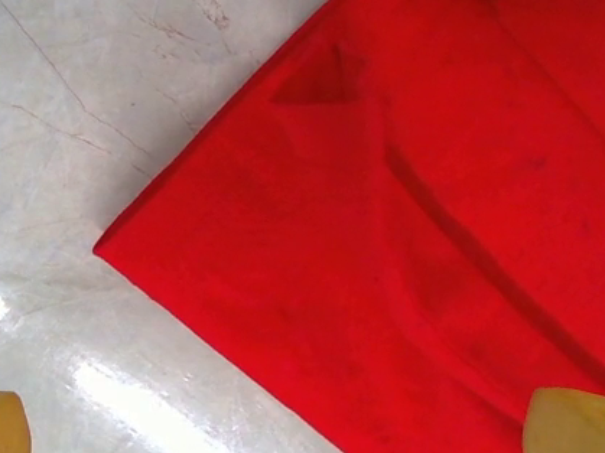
Taking 10 cm as the threshold, is the surface at (314, 147) beyond it from the camera? Reply YES or NO.
Answer:
YES.
Taking 18 cm as the threshold, is the surface at (91, 111) beyond it from the camera? Reply YES or NO.
Answer:
NO.
Taking 24 cm as the threshold, is the surface at (403, 207) beyond it from the camera? Reply YES or NO.
Answer:
NO.
